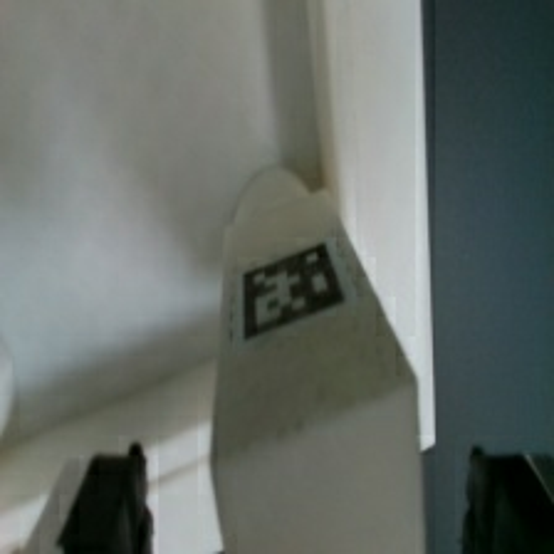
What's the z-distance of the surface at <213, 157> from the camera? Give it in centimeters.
About 13.4 cm.

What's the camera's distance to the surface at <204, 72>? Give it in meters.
About 0.129 m.

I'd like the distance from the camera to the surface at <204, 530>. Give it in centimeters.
About 13.0 cm.

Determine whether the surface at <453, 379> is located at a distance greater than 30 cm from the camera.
No.

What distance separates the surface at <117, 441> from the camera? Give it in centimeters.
About 13.2 cm.

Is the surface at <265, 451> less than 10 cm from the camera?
Yes.

